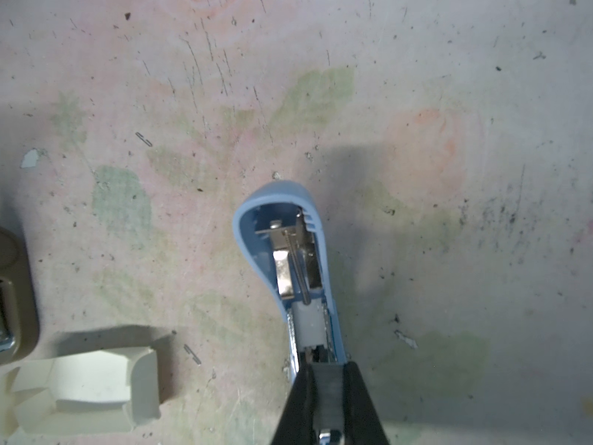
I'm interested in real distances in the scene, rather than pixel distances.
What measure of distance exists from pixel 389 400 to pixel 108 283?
0.506ft

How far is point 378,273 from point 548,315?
7.8cm

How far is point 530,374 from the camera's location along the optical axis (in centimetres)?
9.8

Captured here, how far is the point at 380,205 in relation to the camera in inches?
4.76

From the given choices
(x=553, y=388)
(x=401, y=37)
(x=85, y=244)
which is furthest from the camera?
(x=85, y=244)

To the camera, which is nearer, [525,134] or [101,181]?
[525,134]

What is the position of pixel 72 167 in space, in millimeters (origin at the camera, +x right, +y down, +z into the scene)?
(-125, -29, 160)

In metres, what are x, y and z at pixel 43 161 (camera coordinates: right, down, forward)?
(-0.143, -0.032, 0.164)

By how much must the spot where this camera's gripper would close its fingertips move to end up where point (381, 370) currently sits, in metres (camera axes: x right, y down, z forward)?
(0.030, 0.011, 0.020)

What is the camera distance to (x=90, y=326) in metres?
0.145

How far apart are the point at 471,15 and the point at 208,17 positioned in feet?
0.470

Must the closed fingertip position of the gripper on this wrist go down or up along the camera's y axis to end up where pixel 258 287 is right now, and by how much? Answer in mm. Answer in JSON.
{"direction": "up", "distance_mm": 23}

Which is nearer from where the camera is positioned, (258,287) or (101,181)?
(258,287)

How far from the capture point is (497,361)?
101 millimetres

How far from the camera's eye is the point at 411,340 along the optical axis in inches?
4.34

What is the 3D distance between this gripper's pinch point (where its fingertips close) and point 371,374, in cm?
3.5

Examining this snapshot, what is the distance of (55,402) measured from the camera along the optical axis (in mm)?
142

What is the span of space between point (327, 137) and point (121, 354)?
140mm

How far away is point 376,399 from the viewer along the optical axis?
11.0 cm

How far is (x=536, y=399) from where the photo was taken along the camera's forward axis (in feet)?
0.316

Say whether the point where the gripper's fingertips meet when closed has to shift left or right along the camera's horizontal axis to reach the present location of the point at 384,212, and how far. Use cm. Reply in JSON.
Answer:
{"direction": "right", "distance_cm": 3.4}

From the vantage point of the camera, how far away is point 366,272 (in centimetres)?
11.8

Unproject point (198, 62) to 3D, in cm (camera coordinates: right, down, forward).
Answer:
(-5.4, -8.4, 15.2)

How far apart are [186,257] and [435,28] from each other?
0.172 m

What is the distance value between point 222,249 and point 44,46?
0.163 meters

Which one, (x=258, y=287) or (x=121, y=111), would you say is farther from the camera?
(x=121, y=111)

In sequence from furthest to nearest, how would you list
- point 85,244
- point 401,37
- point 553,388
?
point 85,244, point 401,37, point 553,388
